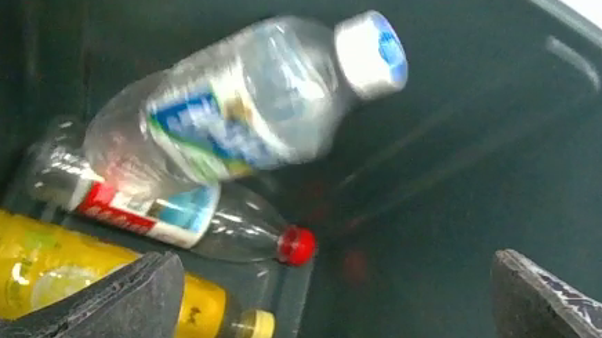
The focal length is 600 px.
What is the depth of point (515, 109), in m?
0.33
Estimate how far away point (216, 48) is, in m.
0.30
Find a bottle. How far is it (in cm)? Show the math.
Position in the image: (236, 113)
Opposite edges: (223, 40), (266, 169)
Size in pixels = sqrt((266 - 223)^2 + (169 - 40)^2) = 136 px
Real size: about 6.8 cm
Distance = focal length * real size / size in pixels = 600 * 6.8 / 136 = 30.0 cm
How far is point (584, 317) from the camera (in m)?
0.10
